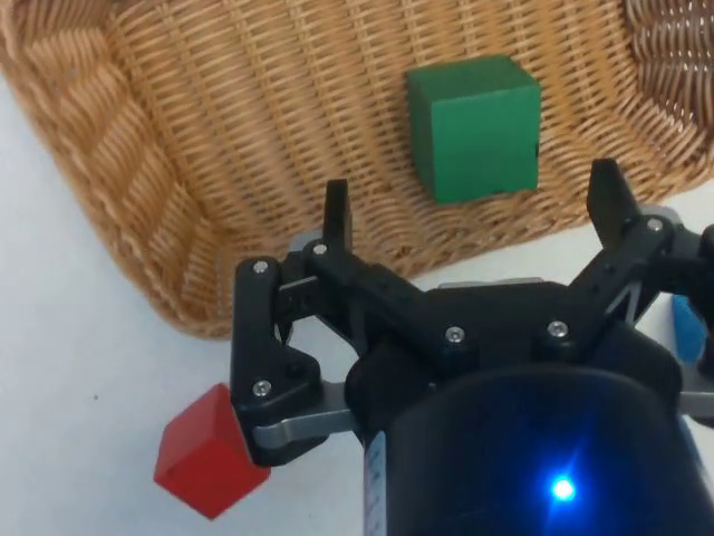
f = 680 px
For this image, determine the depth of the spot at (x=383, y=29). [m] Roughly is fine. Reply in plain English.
0.33 m or so.
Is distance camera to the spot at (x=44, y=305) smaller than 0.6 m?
yes
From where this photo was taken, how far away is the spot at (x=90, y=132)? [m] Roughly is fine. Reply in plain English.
It's roughly 0.30 m from the lens.
